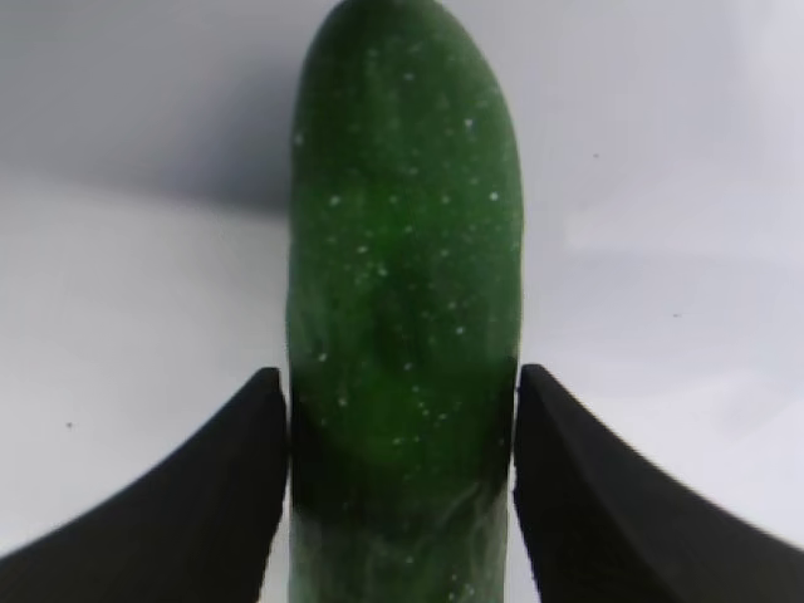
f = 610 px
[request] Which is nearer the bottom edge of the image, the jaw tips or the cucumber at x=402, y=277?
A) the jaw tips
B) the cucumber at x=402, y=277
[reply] A
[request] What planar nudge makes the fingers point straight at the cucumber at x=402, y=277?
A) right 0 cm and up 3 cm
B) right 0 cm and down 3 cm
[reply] A
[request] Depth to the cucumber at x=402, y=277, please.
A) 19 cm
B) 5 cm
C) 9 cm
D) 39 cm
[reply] C
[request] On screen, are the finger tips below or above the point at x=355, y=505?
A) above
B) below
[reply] A
